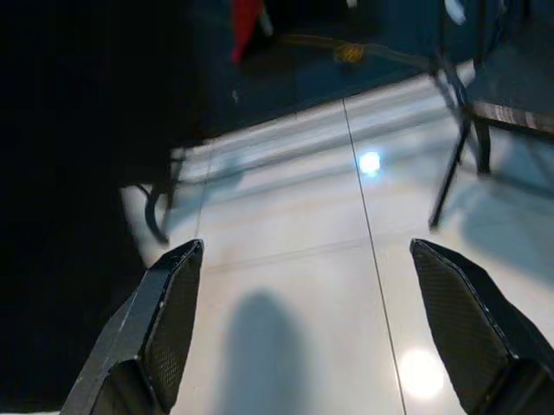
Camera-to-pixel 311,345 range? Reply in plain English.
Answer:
Pixel 311,345 has a depth from the camera of 0.75 m.
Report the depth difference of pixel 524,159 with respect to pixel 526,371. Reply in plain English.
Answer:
The difference in camera distance, pixel 524,159 minus pixel 526,371, is 0.77 m.
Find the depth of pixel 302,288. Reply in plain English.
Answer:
The depth of pixel 302,288 is 0.83 m.
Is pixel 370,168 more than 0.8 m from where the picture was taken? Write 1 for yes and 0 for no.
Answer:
1
